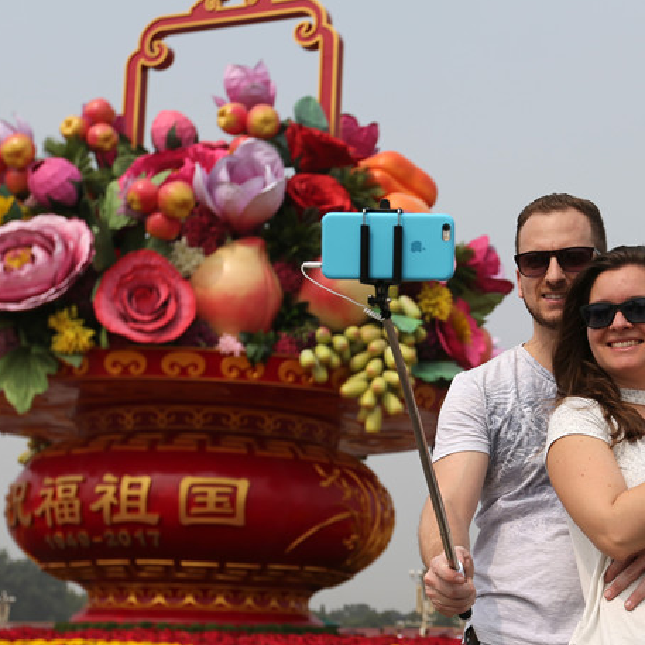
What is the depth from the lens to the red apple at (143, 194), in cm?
887.5
